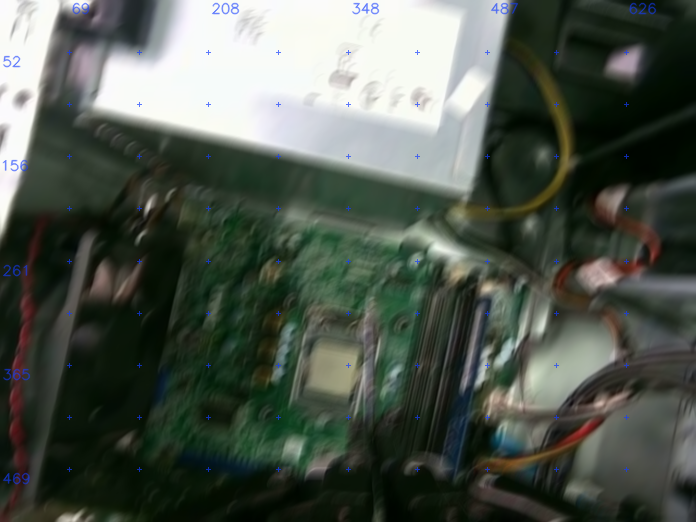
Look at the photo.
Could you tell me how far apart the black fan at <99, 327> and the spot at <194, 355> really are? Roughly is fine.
Approximately 12cm.
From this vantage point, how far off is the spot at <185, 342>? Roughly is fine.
Approximately 28cm.
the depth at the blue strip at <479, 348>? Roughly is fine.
Approximately 26cm.
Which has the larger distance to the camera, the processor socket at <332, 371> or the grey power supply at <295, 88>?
The processor socket.
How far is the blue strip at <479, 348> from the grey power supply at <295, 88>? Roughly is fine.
Approximately 19cm.
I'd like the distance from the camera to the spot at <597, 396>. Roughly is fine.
Approximately 24cm.
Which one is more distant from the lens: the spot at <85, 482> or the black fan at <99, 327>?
The spot at <85, 482>.
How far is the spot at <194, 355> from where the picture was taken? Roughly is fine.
Approximately 28cm.
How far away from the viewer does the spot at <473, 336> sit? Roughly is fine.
Approximately 27cm.
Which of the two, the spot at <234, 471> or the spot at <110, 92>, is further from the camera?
The spot at <234, 471>.
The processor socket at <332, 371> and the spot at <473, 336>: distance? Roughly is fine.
Approximately 9cm.
